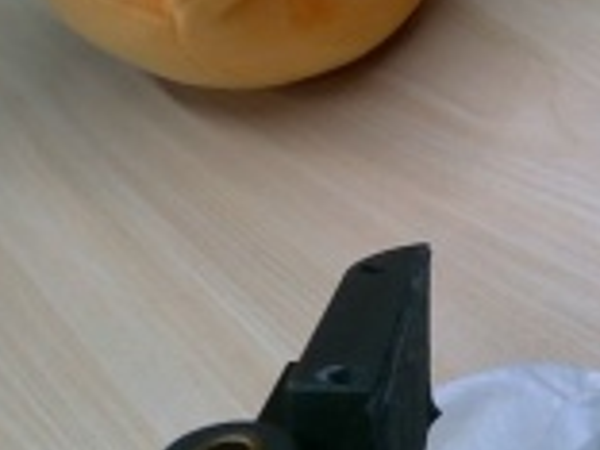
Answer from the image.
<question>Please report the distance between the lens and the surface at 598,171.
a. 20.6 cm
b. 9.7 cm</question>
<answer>a.</answer>
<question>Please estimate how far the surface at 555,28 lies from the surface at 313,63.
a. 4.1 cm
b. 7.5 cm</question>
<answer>b.</answer>
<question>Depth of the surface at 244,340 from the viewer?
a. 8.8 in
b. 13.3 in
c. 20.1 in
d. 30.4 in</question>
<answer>a.</answer>
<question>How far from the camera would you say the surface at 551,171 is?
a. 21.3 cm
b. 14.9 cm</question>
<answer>a.</answer>
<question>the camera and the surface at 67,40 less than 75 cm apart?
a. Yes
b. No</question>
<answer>a.</answer>
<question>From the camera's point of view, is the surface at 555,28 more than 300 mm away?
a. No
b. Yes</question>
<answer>a.</answer>
